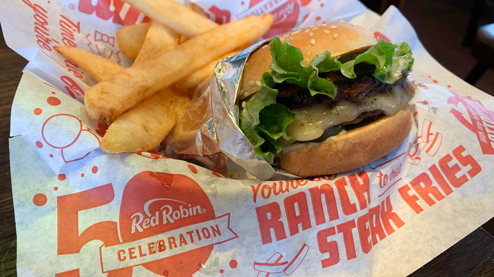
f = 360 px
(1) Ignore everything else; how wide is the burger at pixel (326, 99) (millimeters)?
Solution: 97 mm
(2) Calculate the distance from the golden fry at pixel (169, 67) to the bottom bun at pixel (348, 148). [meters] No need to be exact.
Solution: 0.12 m
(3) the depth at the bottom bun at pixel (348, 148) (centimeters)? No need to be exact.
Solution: 20 cm
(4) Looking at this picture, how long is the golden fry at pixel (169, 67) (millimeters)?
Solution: 130 mm
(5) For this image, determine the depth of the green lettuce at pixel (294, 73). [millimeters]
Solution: 184 mm
